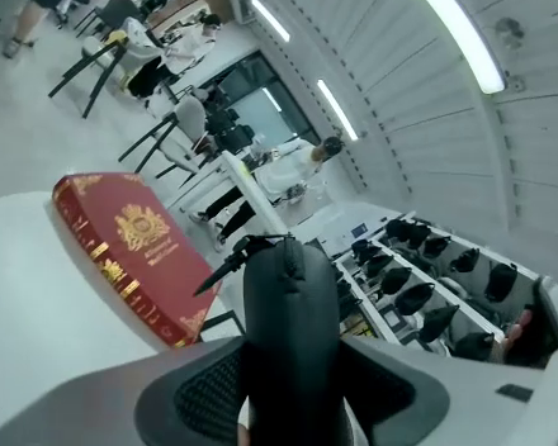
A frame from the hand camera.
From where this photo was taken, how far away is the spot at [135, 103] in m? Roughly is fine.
2.1 m
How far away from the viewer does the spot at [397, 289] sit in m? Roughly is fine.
1.1 m
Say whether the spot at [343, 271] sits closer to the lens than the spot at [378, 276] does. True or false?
false
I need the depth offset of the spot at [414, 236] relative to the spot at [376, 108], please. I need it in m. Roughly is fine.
-1.2 m
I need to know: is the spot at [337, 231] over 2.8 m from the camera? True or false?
true
